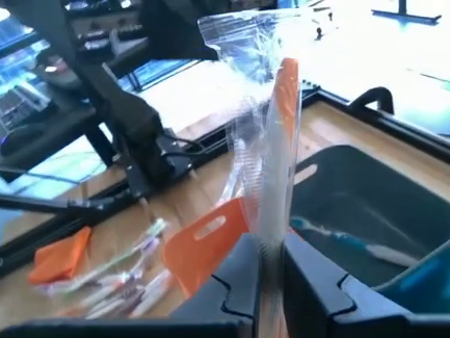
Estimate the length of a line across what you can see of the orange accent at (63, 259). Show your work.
True span ≈ 10.0 cm
Endpoints: (28, 276), (85, 249)
Span in pixels = sqrt((85 - 28)^2 + (276 - 249)^2) = 63 px
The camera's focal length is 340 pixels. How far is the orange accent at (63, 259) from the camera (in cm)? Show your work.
Distance from the camera = focal length * true span / span in pixels = 340 * 10.0 / 63 = 54.0 cm
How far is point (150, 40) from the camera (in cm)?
25.5
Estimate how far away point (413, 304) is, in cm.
32.9
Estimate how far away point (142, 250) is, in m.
0.532
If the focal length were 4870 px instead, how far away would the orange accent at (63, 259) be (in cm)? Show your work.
Distance from the camera = focal length * true span / span in pixels = 4870 * 10.0 / 63 = 773.0 cm
